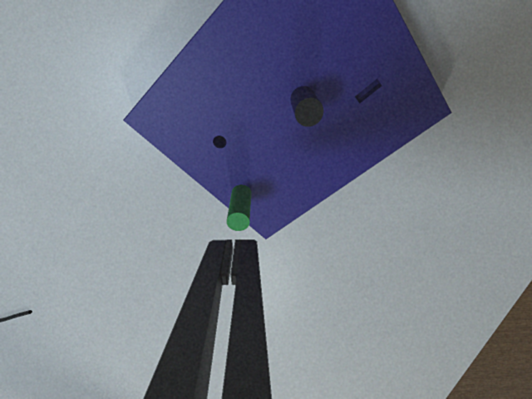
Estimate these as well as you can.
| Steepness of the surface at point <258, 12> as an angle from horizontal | 0 degrees |
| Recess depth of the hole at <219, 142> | 1 centimeter |
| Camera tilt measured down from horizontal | 57 degrees |
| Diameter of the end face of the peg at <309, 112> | 1 centimeter |
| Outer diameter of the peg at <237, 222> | 1 centimeter |
